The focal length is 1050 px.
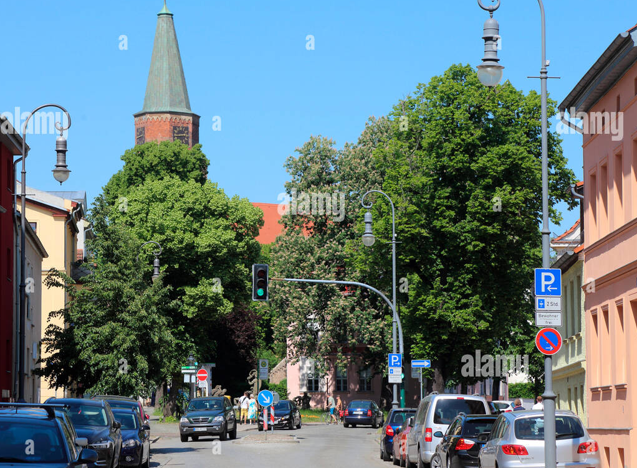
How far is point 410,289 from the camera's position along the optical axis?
44123 mm

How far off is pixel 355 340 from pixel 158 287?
83.2 ft

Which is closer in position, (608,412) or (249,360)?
(608,412)

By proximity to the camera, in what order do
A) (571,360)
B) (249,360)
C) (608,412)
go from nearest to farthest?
(608,412), (571,360), (249,360)

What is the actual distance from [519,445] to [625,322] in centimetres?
834

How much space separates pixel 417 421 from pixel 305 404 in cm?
5237

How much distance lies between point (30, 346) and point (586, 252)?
95.4 feet

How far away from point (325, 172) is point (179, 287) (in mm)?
11119

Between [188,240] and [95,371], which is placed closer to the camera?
[95,371]

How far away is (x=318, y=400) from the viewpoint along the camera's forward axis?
77.8 metres

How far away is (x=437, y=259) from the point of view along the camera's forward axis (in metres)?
43.2

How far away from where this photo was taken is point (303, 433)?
48996 millimetres

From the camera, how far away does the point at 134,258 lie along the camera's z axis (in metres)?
35.7

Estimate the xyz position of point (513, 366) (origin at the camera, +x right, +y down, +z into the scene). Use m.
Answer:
(10.14, 6.87, 54.39)

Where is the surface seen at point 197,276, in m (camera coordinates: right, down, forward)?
(-7.34, 2.55, 63.29)

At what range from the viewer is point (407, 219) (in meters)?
43.5

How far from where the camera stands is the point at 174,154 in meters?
75.2

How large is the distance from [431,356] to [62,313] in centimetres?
1590

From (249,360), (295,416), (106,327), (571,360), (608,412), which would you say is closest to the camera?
(608,412)

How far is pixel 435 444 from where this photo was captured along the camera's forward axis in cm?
2246

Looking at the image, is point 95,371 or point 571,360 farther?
point 571,360

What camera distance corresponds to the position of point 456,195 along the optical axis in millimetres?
42698

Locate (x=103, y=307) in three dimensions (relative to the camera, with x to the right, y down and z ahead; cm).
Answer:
(-721, 245, 3498)
